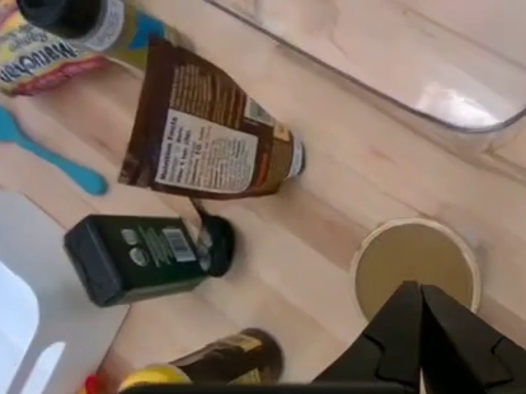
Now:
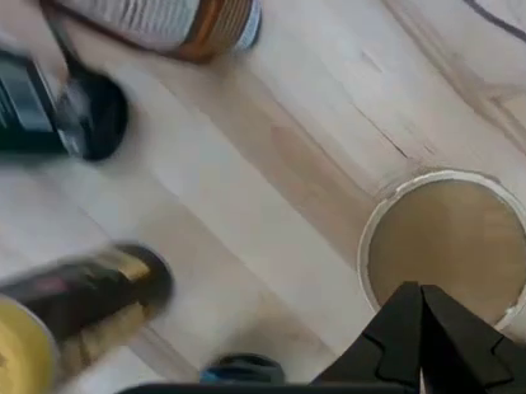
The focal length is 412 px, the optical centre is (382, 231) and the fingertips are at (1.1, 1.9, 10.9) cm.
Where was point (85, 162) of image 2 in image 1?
[217, 278]
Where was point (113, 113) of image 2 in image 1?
[224, 239]
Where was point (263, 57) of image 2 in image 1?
[310, 176]
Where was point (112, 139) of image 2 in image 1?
[226, 256]
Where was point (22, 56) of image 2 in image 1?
[177, 220]
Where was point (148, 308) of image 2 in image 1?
[264, 373]
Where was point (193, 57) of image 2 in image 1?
[265, 191]
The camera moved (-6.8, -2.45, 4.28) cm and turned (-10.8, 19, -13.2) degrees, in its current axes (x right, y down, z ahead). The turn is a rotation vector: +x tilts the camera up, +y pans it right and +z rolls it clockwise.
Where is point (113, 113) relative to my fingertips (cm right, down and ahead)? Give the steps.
Match in image 1: (224, 239)
Lens distortion: small
Corrected for the turn = (224, 239) rotated by (10.8, -19, 13.2) degrees = (44, 89)
Parallax in x = 44 - 113 = -69 px
Pixels from centre = 44 - 382 = -338 px
Depth = (focal length · move right - pixels from centre · move ahead) / parallax = (412 · (-6.8) - (-338) · 4.28) / (-69) = (-2801.6 - (-1446.64)) / (-69) = -1354.96 / (-69) = 19.6 cm
Right of the camera = (x - centre x) · depth / focal length = (113 - 382) · 19.6 / 412 = -12.8 cm
Down from the camera = (y - centre y) · depth / focal length = (113 - 231) · 19.6 / 412 = -5.6 cm
From the fingertips = (right, down, depth) - fingertips = (-12.8, -5.6, 19.6) - (1.1, 1.9, 10.9) = (-13.9, -7.5, 8.7) cm
Between the fingers? no
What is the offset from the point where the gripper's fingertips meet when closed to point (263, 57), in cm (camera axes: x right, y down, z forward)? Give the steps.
Match in image 1: (310, 176)
Lens distortion: small
Corrected for the turn = (310, 176) rotated by (10.8, -19, 13.2) degrees = (175, 46)
Parallax in x = 175 - 263 = -88 px
Pixels from centre = 175 - 382 = -207 px
Depth = (focal length · move right - pixels from centre · move ahead) / parallax = (412 · (-6.8) - (-207) · 4.28) / (-88) = (-2801.6 - (-885.96)) / (-88) = -1915.64 / (-88) = 21.8 cm
Right of the camera = (x - centre x) · depth / focal length = (263 - 382) · 21.8 / 412 = -6.3 cm
Down from the camera = (y - centre y) · depth / focal length = (57 - 231) · 21.8 / 412 = -9.2 cm
From the fingertips = (right, down, depth) - fingertips = (-6.3, -9.2, 21.8) - (1.1, 1.9, 10.9) = (-7.4, -11.1, 10.9) cm
Between the fingers? no
